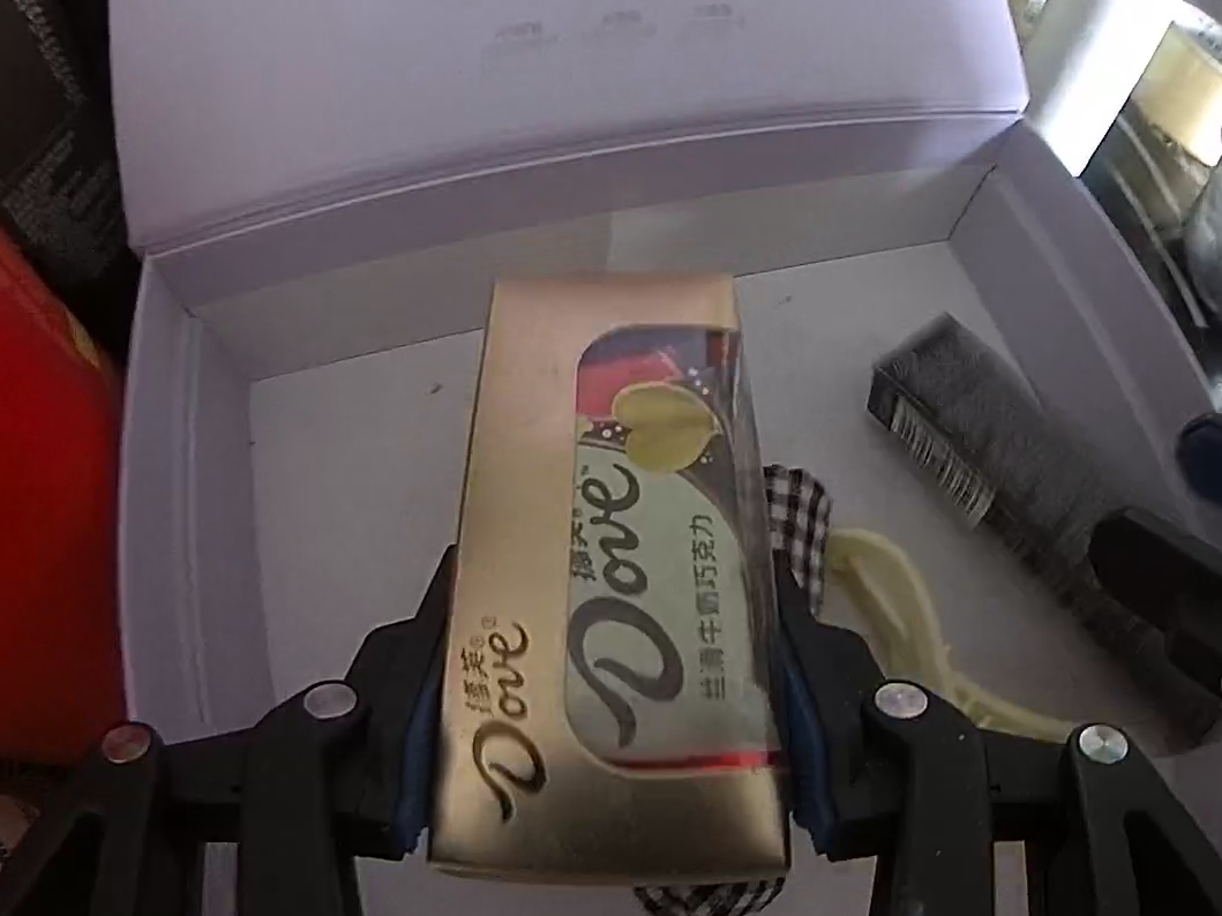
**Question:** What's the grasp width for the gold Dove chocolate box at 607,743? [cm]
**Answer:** 4 cm.

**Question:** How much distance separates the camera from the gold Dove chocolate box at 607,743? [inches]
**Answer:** 3 in.

